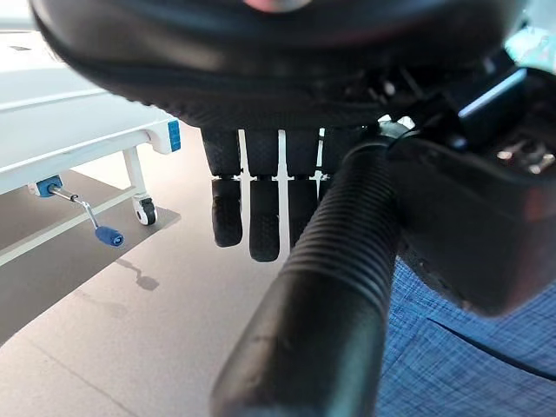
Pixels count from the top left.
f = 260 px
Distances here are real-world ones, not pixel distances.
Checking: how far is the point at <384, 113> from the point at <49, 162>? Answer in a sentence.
My estimate is 71.7 cm.
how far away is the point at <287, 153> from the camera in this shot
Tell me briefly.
Approximately 11.4 cm.
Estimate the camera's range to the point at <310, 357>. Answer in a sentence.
The point at <310, 357> sits about 4.6 cm away.
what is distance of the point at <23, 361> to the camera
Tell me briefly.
Roughly 62.8 cm from the viewpoint.
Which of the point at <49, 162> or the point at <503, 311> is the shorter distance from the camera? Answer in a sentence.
The point at <503, 311> is nearer the lens.
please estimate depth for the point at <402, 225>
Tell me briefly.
6.7 cm or so.
